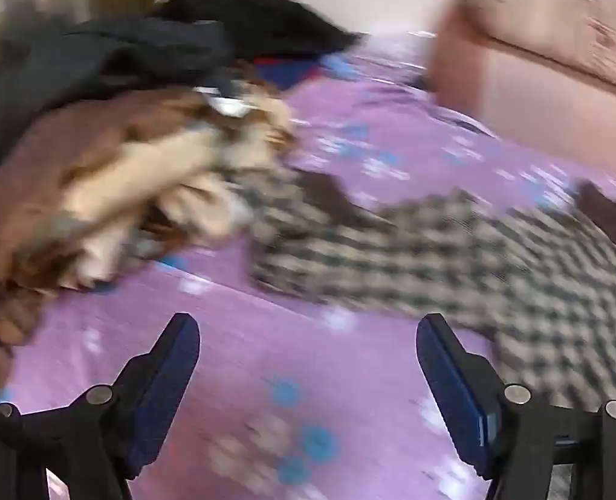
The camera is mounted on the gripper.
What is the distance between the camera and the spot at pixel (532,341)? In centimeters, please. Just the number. 26.7
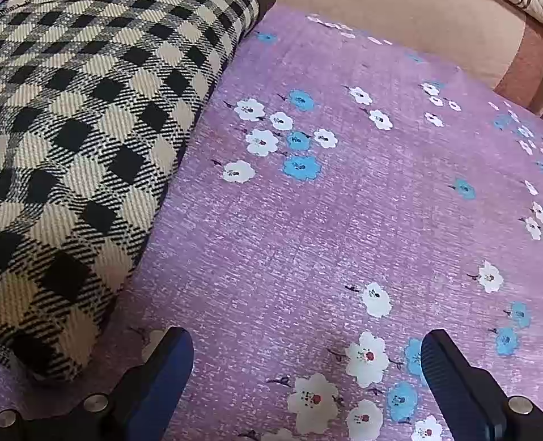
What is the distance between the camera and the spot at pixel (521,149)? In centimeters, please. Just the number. 35.6
